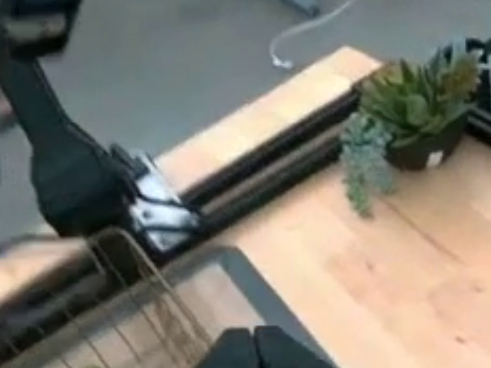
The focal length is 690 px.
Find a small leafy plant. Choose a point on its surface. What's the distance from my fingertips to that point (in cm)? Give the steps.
Where the fingertips would meet: at (248, 352), depth ≈ 10.9 cm
Small leafy plant: at (417, 96), depth ≈ 61.0 cm
Forward = object depth − fingertip depth = 61.0 − 10.9 = 50.1 cm
Right of the fingertips ≈ 20.0 cm
Down from the fingertips ≈ -14.4 cm
Straight-line distance = √(forward² + right² + down²) = √(50.1² + 20.0² + (-14.4)²) = 55.8 cm
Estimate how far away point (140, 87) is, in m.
2.795
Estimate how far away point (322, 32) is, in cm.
255.6
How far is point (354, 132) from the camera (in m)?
0.677
